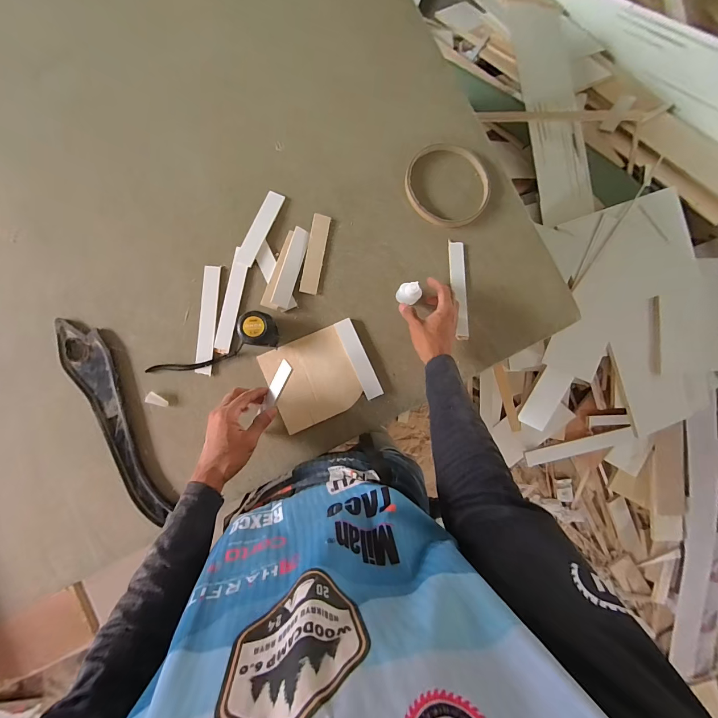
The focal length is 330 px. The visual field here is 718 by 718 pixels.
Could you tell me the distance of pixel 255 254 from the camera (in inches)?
23.29

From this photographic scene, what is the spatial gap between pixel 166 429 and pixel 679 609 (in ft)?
6.082

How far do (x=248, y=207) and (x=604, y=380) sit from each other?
1.238m

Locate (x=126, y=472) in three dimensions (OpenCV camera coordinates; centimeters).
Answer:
(-37.8, 18.4, 53.6)

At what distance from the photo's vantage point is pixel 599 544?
1317mm

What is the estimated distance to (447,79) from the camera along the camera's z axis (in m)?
0.686

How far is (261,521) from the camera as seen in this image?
0.399 m

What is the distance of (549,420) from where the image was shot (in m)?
1.159

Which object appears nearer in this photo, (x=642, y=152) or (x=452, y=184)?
(x=452, y=184)

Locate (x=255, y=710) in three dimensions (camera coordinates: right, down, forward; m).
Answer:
(-0.063, 0.215, 0.202)

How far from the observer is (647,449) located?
4.060 feet

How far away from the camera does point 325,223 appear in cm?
60.9

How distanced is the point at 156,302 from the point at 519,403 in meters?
1.139

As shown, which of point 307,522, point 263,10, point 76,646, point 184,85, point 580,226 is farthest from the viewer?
point 580,226

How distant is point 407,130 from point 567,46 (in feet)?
4.088

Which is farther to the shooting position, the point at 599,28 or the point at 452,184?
the point at 599,28

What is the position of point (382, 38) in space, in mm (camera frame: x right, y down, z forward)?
(50, -679, 700)

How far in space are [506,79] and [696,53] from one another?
0.645 meters

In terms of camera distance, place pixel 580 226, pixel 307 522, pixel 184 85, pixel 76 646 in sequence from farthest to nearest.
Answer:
pixel 580 226 → pixel 184 85 → pixel 76 646 → pixel 307 522

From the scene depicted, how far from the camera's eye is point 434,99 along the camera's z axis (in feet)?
2.268

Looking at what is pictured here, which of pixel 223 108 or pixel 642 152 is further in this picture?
pixel 642 152

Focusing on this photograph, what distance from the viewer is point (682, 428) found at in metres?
1.211

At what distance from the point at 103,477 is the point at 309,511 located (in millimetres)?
377
